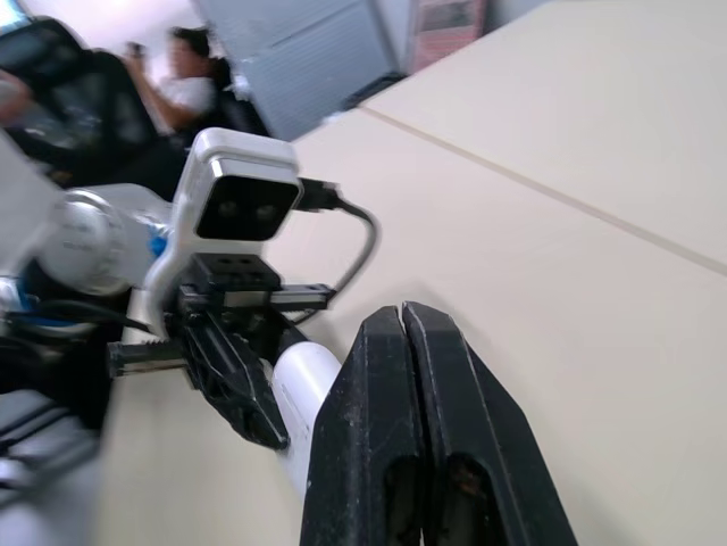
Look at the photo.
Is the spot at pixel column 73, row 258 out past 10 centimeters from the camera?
Yes.

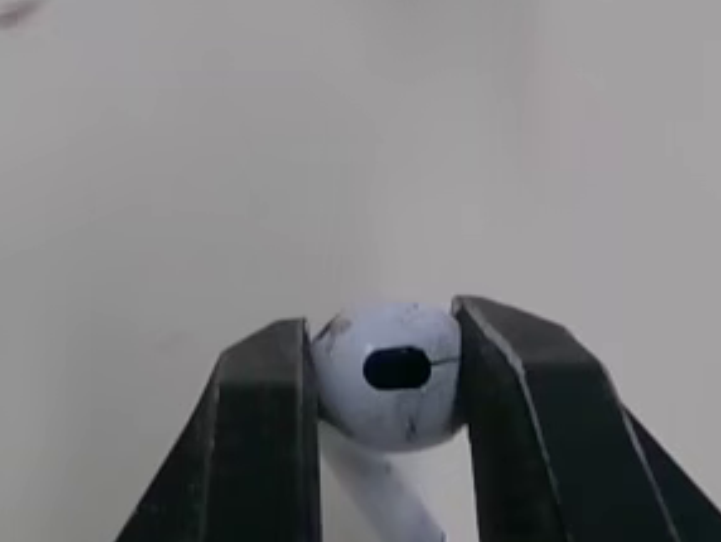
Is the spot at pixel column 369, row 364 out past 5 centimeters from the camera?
Yes.

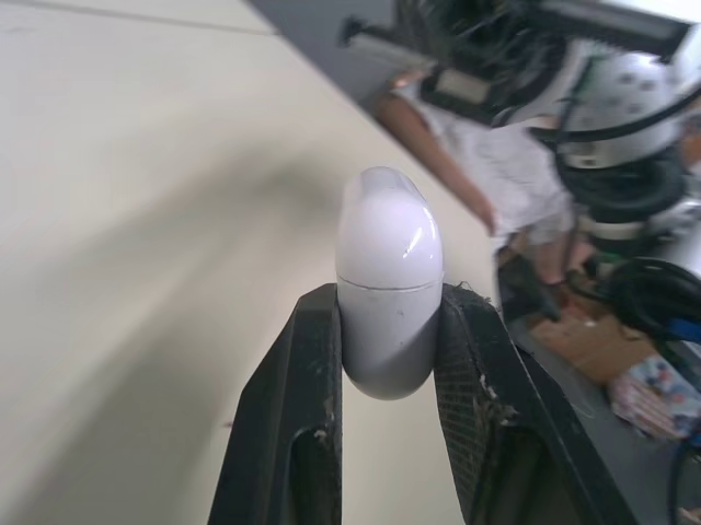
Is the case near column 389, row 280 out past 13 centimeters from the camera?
No.

